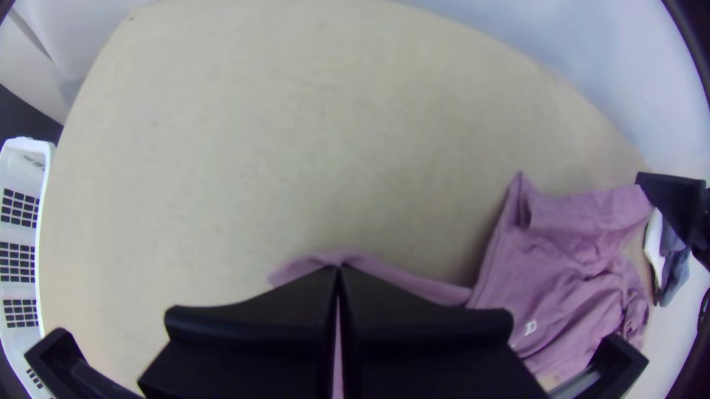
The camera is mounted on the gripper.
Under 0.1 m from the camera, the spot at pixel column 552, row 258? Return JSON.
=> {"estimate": false}
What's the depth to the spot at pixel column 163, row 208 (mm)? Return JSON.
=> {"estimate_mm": 159}
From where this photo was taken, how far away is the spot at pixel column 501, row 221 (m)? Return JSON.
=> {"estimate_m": 0.17}
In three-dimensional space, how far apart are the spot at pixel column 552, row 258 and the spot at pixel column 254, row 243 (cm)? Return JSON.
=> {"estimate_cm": 25}
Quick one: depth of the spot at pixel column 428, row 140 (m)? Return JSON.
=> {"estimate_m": 0.18}
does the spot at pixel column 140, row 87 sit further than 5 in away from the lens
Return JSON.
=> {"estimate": true}
